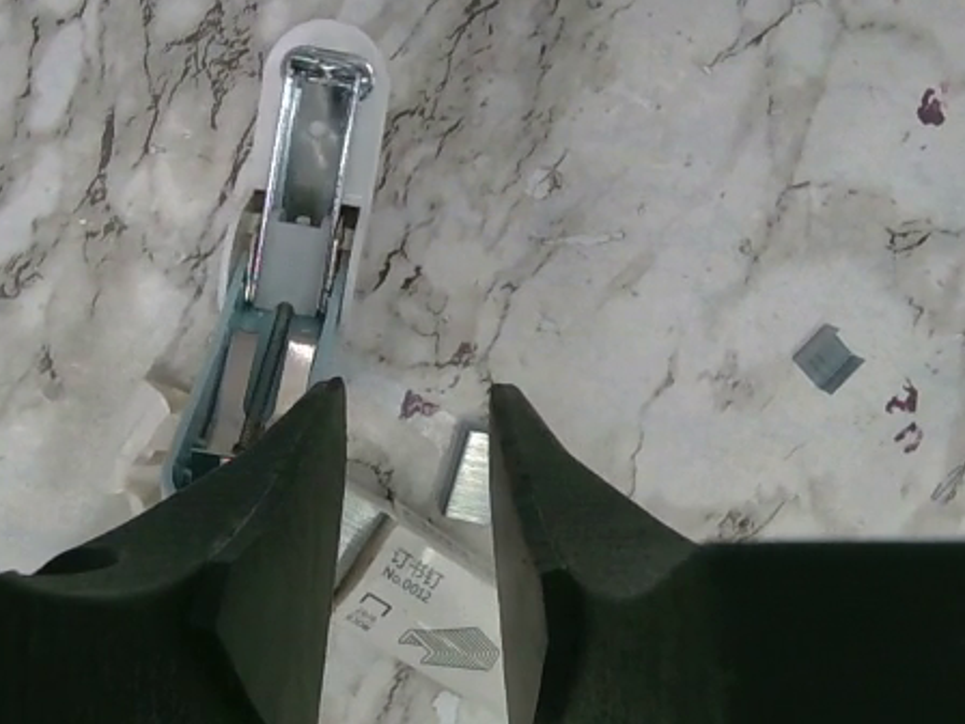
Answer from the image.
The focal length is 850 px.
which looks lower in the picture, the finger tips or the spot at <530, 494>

the spot at <530, 494>

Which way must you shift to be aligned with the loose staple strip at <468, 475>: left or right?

right

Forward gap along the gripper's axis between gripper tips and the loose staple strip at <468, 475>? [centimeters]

1.8

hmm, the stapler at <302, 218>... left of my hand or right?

left

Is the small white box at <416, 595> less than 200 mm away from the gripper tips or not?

yes

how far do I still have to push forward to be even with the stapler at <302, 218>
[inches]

2.0

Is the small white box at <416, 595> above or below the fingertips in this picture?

below

